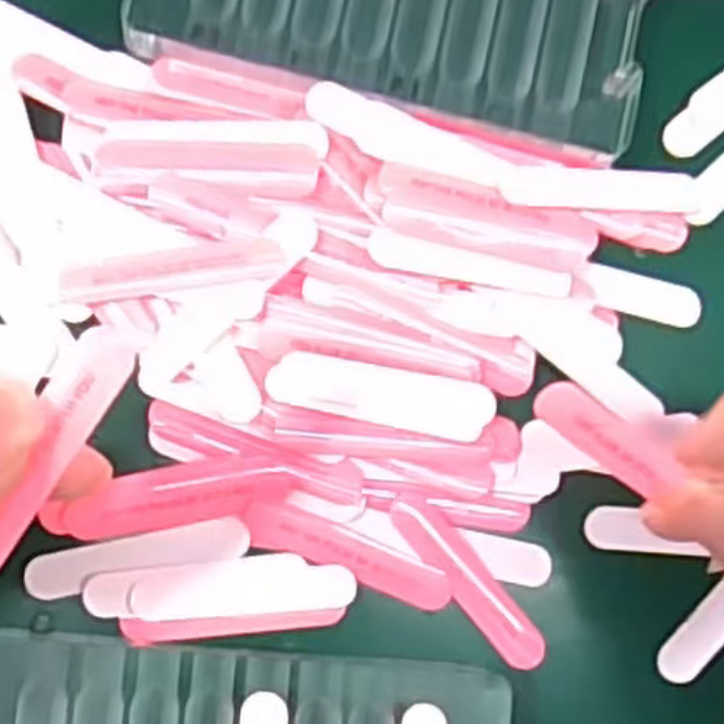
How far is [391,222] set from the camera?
0.807ft

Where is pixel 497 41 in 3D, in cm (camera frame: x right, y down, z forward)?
(3.2, -7.5, 26.2)

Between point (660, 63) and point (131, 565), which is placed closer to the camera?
point (131, 565)

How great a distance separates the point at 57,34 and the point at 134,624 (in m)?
0.138

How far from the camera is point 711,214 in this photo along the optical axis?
0.272 meters

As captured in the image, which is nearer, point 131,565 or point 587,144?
point 131,565

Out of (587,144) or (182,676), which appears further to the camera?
(587,144)

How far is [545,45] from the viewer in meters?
0.263

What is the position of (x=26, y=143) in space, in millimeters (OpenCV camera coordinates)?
(-78, -50, 244)

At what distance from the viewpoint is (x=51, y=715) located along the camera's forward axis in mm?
210

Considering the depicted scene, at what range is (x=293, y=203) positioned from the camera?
244 millimetres

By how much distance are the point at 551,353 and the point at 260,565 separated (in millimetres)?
87

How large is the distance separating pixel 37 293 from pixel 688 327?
15.7cm

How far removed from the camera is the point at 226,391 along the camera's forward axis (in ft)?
0.779

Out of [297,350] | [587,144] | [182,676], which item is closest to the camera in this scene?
[182,676]

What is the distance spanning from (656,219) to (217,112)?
0.360ft

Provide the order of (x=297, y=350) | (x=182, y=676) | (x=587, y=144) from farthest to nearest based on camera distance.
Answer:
1. (x=587, y=144)
2. (x=297, y=350)
3. (x=182, y=676)

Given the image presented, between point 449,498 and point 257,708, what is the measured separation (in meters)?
0.066

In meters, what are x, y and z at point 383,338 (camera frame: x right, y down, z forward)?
(0.005, -0.005, 0.245)

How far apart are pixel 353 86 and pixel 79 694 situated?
0.151 m

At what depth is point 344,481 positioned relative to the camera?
239mm

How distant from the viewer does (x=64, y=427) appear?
0.174 meters

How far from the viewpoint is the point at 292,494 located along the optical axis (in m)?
0.236
